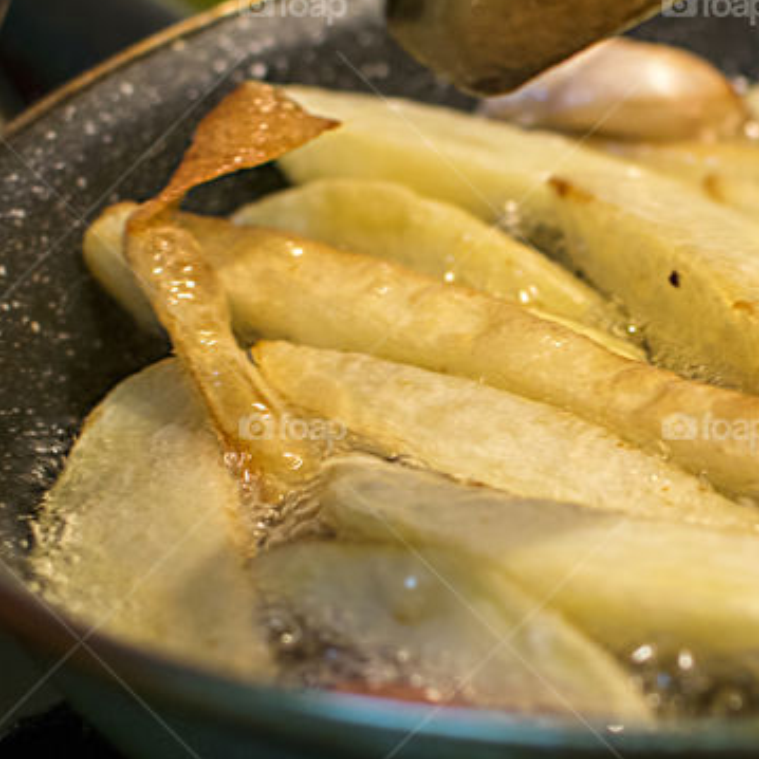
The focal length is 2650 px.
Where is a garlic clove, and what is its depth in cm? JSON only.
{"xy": [626, 96], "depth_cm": 37.9}
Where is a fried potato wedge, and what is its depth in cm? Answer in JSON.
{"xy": [485, 347], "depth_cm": 32.1}
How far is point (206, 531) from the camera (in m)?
0.296
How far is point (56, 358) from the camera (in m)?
0.344
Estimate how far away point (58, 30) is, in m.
0.392
